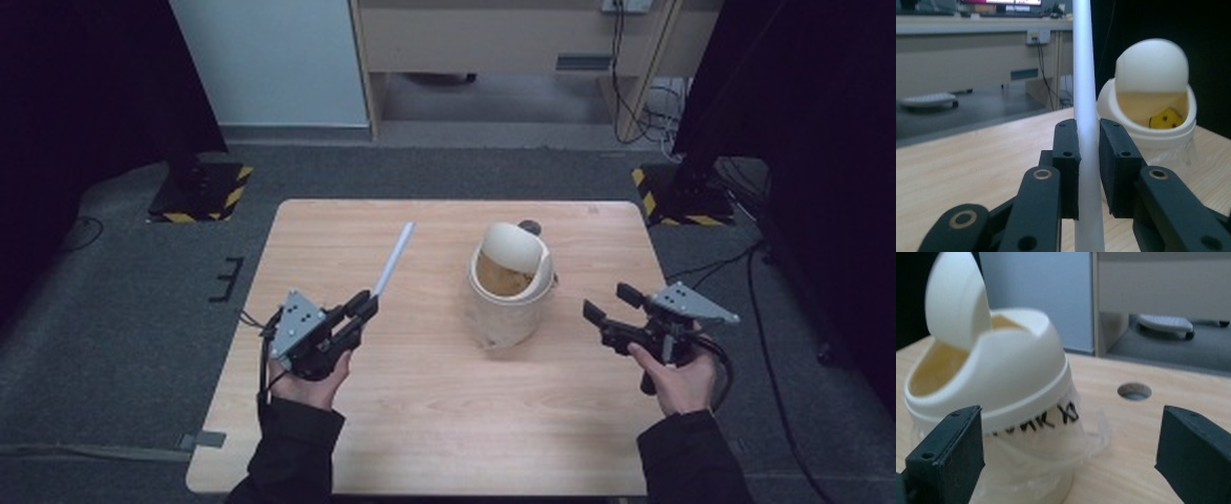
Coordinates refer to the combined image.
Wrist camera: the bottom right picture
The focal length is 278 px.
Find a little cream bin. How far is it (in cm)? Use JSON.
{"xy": [995, 411], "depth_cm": 18.0}
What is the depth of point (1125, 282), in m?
1.371
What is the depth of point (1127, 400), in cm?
39.9
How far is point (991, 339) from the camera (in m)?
0.172
